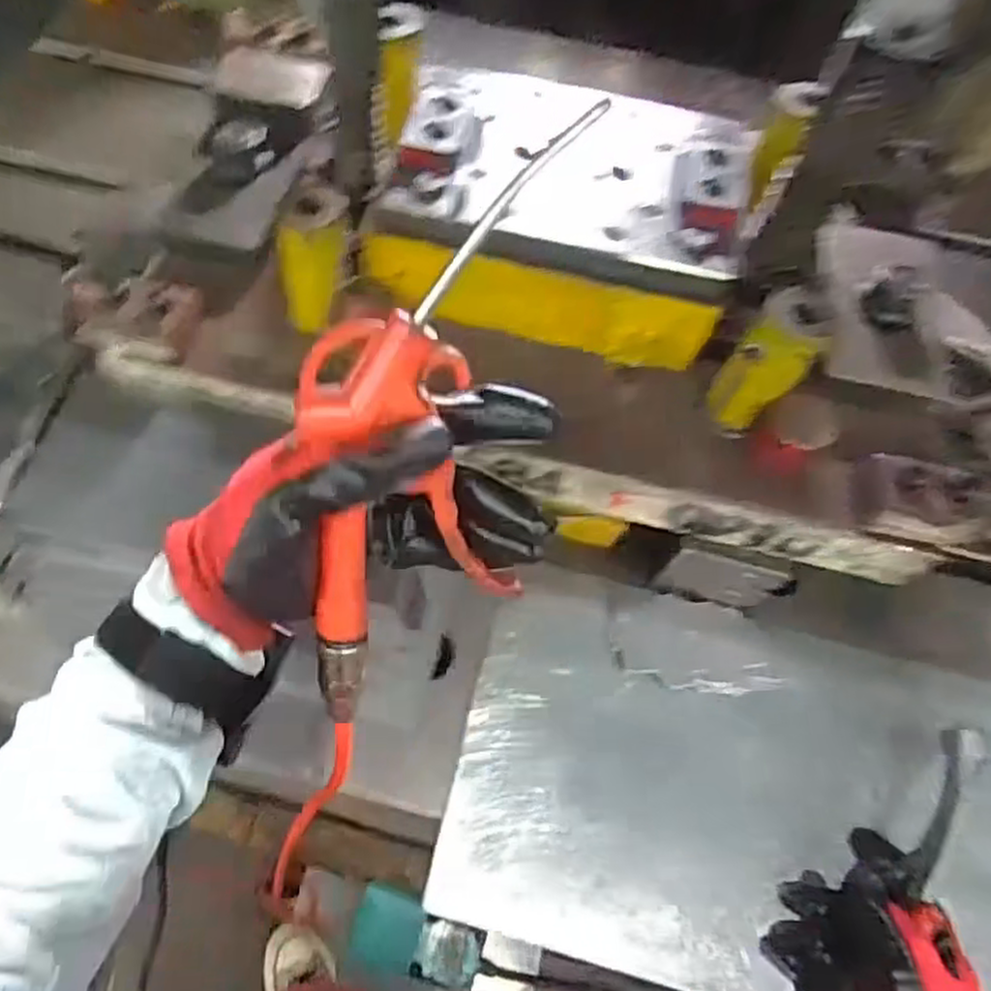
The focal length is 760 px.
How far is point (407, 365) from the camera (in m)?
0.278
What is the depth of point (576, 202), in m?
0.485
